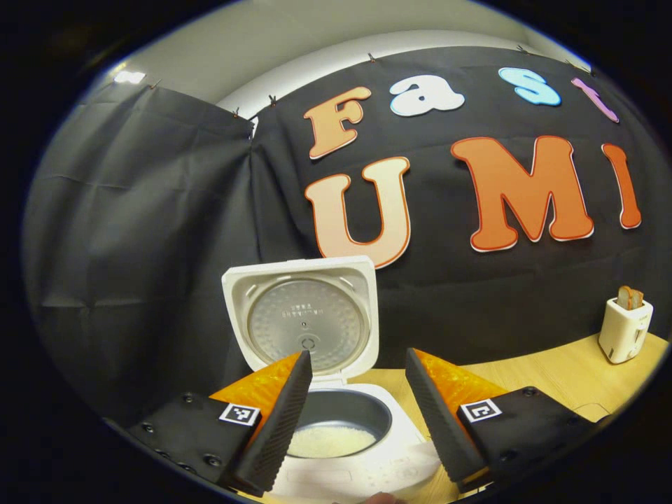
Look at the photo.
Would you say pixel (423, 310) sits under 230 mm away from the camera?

No

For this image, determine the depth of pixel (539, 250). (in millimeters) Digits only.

350

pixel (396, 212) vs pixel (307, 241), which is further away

pixel (307, 241)

